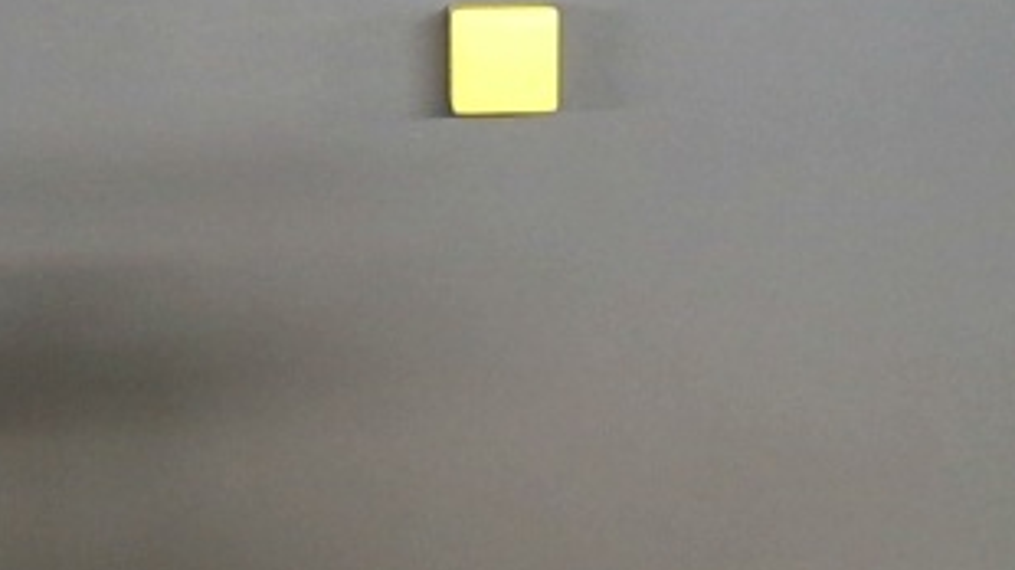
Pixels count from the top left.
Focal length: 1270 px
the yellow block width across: 2 inches
